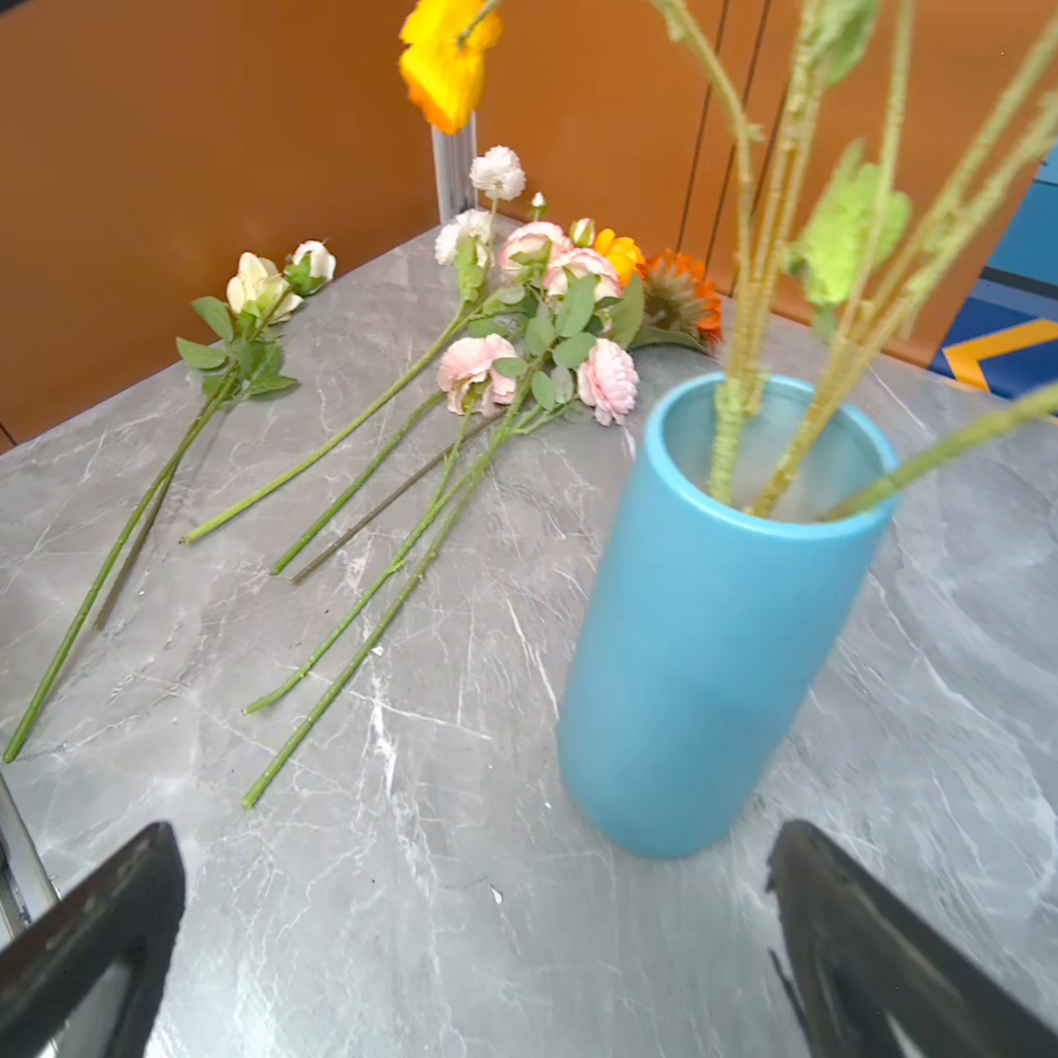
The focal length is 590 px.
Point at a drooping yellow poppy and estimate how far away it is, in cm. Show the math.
Position in the image: (441, 68)
Edges: (406, 48), (483, 73)
Apparent size = √((483 − 406)² + (73 − 48)²) = 81 px
Real size ≈ 3.8 cm
Distance from the camera = focal length × real size / apparent size = 590 × 3.8 / 81 = 27.7 cm
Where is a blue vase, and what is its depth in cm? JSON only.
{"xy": [723, 592], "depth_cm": 17.0}
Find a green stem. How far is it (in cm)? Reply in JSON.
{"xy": [435, 398], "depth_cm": 54.4}
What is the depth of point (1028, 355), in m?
0.515
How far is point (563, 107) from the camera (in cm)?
69.4
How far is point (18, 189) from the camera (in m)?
0.510
